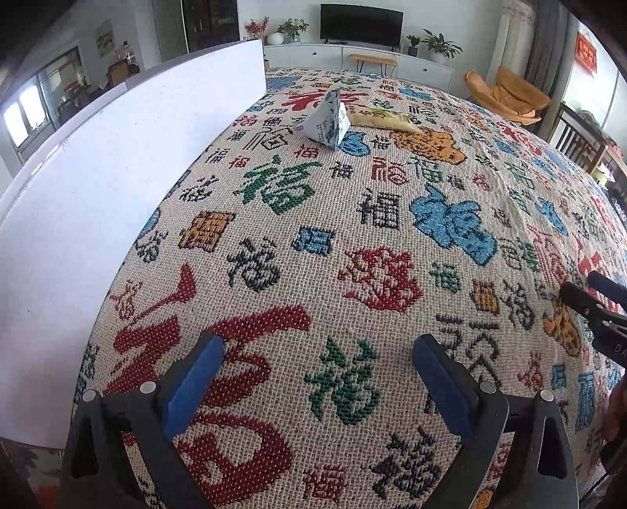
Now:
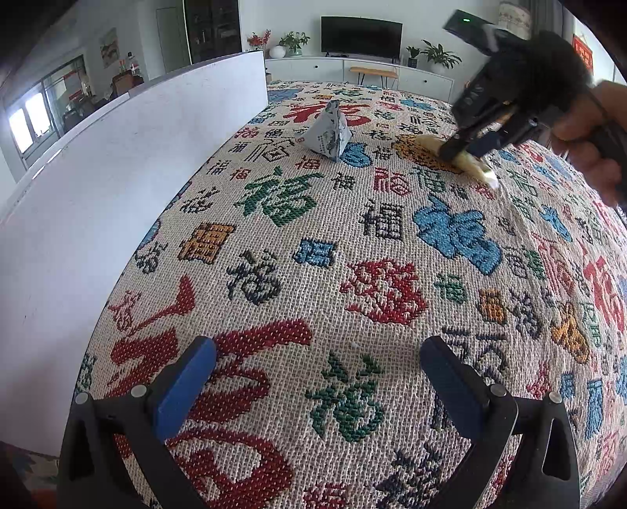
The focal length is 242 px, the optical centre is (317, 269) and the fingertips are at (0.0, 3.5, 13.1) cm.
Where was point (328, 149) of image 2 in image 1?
[326, 137]
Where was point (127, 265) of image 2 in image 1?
[128, 255]
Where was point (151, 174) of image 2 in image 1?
[149, 164]
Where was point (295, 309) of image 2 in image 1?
[294, 295]
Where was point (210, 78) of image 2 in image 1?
[208, 67]
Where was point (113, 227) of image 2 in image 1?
[114, 217]
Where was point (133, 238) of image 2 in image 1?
[134, 227]
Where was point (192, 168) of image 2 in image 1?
[190, 156]
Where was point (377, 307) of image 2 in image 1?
[373, 294]
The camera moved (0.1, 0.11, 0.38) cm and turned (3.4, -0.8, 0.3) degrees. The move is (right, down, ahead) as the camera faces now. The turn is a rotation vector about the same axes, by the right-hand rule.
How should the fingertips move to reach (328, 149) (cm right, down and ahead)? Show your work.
Match in image 1: (326, 137)
Lens distortion: too large to triangulate
Estimated depth: about 19.7 cm
Right of the camera: about 1.0 cm
Down from the camera: about -10.8 cm
From the fingertips = (right, down, depth) - fingertips = (1.0, -10.8, 19.7) - (0.0, 3.5, 13.1) = (1.0, -14.3, 6.6) cm
If I closed now, would that point be between the fingertips? no
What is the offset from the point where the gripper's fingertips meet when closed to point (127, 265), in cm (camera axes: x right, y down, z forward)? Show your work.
Match in image 1: (128, 255)
Lens distortion: too large to triangulate
Estimated depth: about 13.8 cm
Right of the camera: about -14.0 cm
Down from the camera: about -0.3 cm
From the fingertips = (right, down, depth) - fingertips = (-14.0, -0.3, 13.8) - (0.0, 3.5, 13.1) = (-14.0, -3.8, 0.7) cm
If I closed now, would that point be between the fingertips? no
